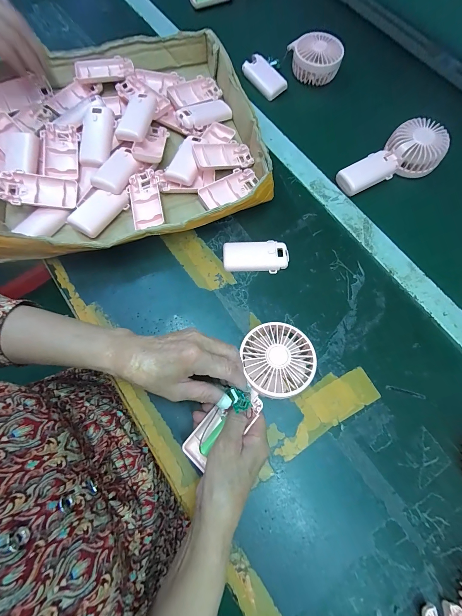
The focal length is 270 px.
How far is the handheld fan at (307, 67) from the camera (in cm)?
49.7
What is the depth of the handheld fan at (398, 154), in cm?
42.8
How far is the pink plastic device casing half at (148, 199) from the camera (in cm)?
39.4
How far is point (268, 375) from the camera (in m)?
0.281
